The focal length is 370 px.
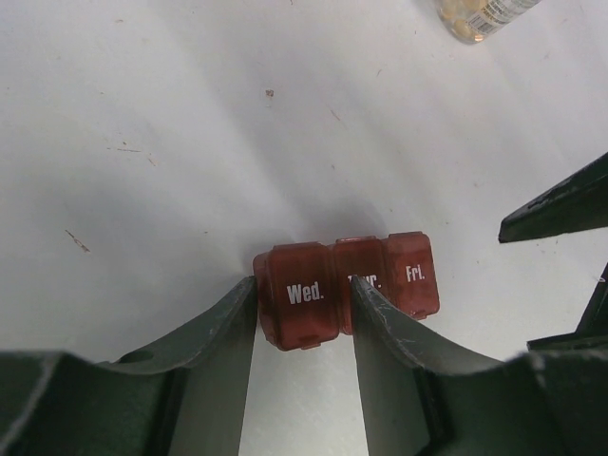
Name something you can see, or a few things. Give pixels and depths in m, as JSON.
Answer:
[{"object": "bench", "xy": [143, 114], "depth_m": 0.149}, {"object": "box", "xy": [342, 286], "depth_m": 0.152}, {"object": "bottle", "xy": [480, 14], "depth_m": 0.236}]

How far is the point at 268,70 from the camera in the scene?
0.180 m

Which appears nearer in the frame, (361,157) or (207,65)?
(207,65)

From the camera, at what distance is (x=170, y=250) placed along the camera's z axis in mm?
145

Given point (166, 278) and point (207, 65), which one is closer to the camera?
point (166, 278)

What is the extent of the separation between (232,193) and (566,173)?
28.0cm

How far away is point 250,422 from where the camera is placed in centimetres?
14.9

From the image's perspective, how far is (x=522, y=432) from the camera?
0.039m

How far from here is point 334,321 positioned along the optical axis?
0.483ft

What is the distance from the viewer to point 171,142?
152 mm

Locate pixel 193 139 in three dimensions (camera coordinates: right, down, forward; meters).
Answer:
(-0.048, -0.039, 0.157)

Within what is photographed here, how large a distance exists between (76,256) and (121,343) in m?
0.035

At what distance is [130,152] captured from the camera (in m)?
0.144

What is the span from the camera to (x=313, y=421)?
0.162 meters

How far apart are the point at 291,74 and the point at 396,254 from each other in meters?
0.103

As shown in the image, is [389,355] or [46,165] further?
[46,165]

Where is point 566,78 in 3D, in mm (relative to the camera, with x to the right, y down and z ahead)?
(228, -134, 322)

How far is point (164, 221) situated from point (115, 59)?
68 mm
